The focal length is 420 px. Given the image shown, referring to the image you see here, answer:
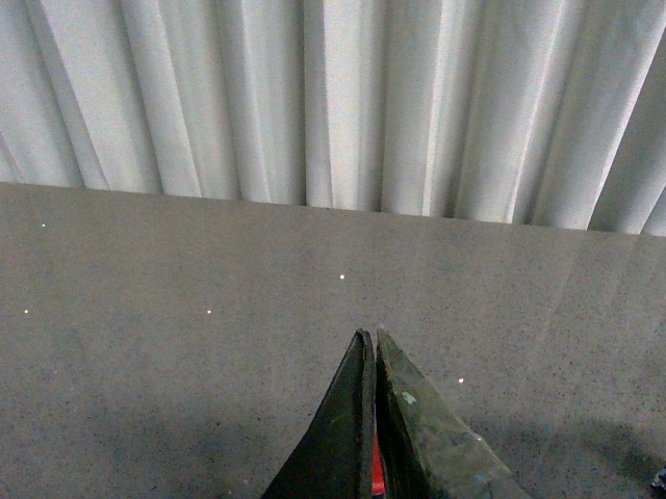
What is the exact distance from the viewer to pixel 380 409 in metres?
0.09

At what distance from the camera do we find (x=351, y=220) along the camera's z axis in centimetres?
69.8

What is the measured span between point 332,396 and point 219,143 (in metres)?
0.71

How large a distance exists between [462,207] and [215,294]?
431 millimetres

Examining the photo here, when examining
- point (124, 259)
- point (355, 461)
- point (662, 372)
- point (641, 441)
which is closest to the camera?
point (355, 461)

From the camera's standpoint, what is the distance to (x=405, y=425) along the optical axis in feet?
0.23

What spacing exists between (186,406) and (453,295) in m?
0.33

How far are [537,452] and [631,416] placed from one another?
0.336 ft

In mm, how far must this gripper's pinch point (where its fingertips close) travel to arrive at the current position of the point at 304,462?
44

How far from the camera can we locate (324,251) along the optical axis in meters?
0.61

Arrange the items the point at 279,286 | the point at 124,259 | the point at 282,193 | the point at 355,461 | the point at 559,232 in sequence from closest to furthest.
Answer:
the point at 355,461 < the point at 279,286 < the point at 124,259 < the point at 559,232 < the point at 282,193

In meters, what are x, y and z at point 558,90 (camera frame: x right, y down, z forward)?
(0.324, -0.237, 0.592)

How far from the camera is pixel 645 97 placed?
566 millimetres

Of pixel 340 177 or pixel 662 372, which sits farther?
pixel 340 177

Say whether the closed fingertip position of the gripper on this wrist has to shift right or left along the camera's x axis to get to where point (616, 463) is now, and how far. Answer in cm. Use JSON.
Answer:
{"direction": "right", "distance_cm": 21.5}

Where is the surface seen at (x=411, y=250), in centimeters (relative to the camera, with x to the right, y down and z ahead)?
(11.6, -0.8, 61.1)

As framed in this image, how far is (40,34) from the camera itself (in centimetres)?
64.2

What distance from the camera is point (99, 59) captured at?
25.83 inches

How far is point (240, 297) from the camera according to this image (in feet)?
1.68

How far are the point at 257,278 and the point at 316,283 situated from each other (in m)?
0.08

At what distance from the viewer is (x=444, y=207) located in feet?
2.38

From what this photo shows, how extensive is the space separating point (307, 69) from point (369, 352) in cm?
60.7

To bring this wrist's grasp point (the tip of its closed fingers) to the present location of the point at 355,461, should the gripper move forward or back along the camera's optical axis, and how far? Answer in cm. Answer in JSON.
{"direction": "back", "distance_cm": 4.1}

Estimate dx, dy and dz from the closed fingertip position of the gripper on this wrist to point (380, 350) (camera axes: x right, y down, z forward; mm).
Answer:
(1, -1, -13)

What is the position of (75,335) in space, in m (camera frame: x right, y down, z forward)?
(-0.285, 0.088, 0.456)

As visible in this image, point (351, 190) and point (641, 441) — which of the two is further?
point (351, 190)

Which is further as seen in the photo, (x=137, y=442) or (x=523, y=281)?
(x=523, y=281)
